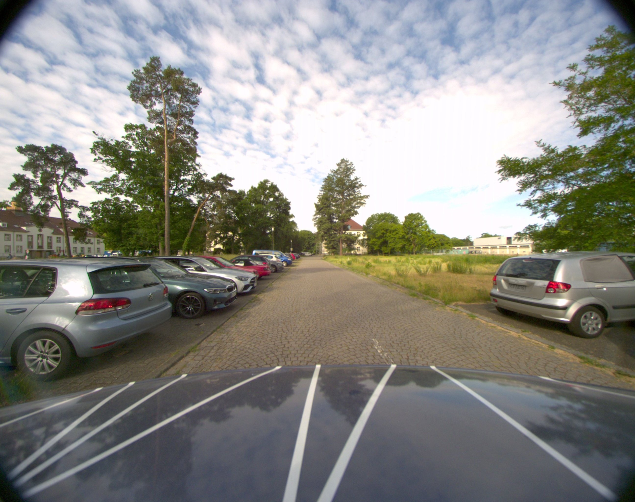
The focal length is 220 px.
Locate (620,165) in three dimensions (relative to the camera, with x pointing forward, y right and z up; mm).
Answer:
(6366, 8617, 2517)

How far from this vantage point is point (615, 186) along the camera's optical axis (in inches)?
279

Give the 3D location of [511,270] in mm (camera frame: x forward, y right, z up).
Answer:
(5162, 4471, -405)

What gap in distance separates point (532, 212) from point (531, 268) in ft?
24.8

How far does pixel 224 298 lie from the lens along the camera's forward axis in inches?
229

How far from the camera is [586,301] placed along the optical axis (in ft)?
12.4

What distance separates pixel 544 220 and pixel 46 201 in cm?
6714

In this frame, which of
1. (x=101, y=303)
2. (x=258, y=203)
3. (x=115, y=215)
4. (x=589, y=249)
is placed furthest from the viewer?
(x=258, y=203)

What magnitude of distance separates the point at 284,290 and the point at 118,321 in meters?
7.18

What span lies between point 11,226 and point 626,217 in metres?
127

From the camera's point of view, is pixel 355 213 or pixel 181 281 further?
pixel 355 213

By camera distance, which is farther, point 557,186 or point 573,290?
point 557,186

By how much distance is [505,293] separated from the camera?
192 inches

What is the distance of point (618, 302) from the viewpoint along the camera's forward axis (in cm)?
384

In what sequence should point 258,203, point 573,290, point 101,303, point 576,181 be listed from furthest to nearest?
point 258,203, point 576,181, point 573,290, point 101,303

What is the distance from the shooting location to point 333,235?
221 ft

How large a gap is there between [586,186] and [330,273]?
1366cm

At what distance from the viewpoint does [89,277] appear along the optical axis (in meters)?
3.06

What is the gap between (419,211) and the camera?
56.7 metres

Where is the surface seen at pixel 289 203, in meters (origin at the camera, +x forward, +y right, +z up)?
(75.56, -9.77, 16.90)

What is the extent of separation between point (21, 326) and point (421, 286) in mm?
10527

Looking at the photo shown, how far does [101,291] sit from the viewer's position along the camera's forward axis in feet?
11.0

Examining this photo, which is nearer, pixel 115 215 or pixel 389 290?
pixel 389 290
